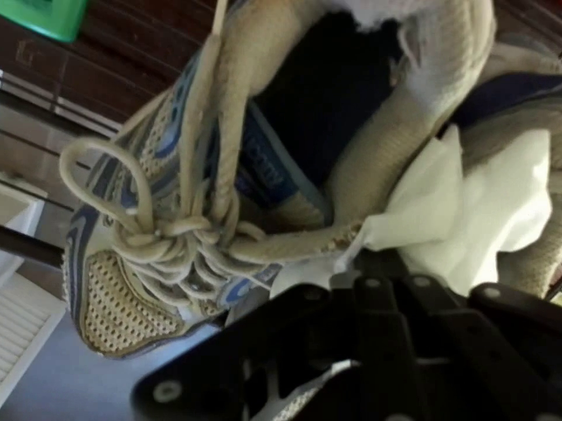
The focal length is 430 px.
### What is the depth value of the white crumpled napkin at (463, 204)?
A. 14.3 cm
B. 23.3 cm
A

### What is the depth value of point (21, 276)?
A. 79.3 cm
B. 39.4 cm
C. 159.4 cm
C

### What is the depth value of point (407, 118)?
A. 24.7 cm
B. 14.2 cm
B

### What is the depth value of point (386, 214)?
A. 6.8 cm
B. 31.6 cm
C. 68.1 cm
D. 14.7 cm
D

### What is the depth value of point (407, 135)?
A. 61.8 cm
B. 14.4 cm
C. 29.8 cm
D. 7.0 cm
B

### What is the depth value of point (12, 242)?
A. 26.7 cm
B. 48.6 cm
A

